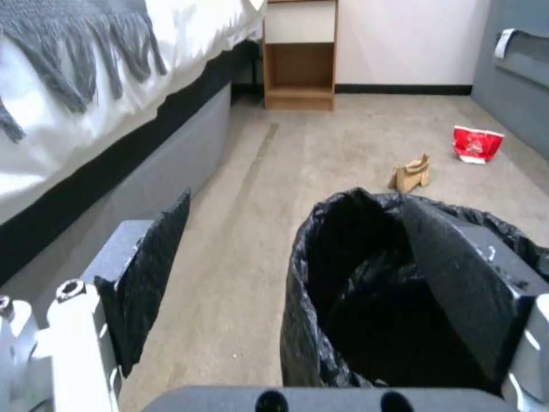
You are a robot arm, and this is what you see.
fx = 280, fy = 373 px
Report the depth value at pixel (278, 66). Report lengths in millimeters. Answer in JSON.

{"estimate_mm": 1805}

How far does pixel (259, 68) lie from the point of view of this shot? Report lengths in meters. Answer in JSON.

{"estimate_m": 1.854}

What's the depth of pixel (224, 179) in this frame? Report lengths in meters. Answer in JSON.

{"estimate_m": 1.020}

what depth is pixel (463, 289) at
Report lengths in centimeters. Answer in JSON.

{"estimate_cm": 9.3}

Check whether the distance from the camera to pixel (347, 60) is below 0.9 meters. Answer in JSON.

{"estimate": false}

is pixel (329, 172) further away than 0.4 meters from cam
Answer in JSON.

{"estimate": true}

